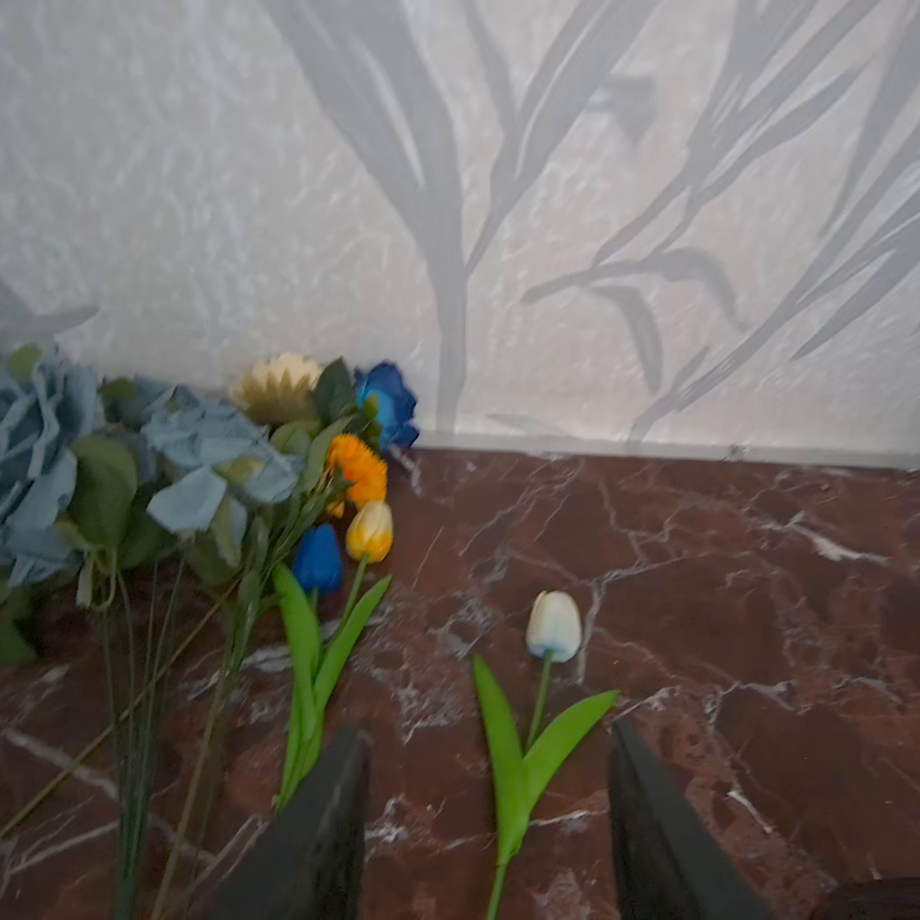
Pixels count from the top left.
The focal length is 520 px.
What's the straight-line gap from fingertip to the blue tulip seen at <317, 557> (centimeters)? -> 28.3
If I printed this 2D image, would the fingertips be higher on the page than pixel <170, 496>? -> no
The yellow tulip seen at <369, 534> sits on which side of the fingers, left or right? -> left
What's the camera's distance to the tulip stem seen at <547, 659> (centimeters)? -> 34.4
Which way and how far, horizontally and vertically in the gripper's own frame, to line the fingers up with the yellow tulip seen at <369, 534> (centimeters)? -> 8.1 left, 12.5 down
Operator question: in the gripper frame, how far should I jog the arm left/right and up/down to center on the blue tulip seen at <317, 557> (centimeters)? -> 11.2 left, 12.7 down
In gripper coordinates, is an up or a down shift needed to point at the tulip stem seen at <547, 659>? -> down
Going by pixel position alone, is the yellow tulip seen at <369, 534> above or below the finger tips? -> above
